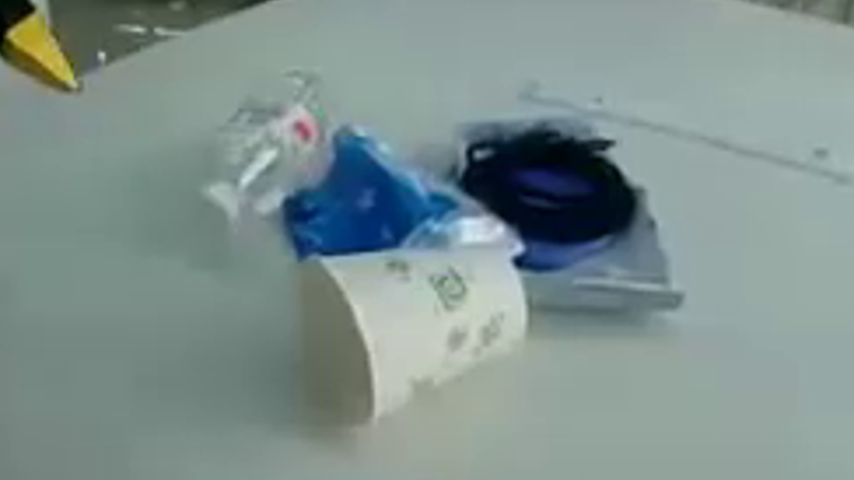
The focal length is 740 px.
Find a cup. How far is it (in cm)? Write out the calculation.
Position in the image: (400, 324)
Endpoints: (410, 254), (420, 390)
Apparent size = sqrt((420 - 410)^2 + (390 - 254)^2) = 136 px
Real size ≈ 5.6 cm
Distance = focal length * real size / apparent size = 740 * 5.6 / 136 = 30.5 cm
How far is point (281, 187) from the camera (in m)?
0.45
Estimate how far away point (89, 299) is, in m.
0.36
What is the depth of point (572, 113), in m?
0.61
